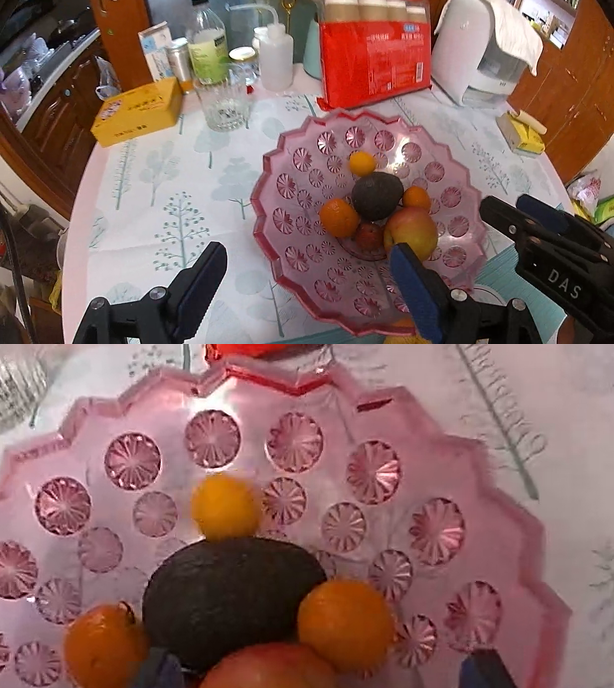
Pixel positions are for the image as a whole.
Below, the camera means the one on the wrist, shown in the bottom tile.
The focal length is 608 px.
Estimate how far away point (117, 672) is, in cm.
24.1
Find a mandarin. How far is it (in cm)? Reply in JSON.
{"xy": [106, 651], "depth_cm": 24.2}
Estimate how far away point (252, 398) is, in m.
0.297
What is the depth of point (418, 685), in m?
0.238
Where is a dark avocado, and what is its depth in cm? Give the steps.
Pixel: (234, 599)
Edge pixels: (144, 630), (318, 562)
Apparent size = √((318 − 144)² + (630 − 562)²) = 187 px
Physical size ≈ 8.1 cm
Distance = focal length × physical size / apparent size = 608 × 8.1 / 187 = 26.3 cm
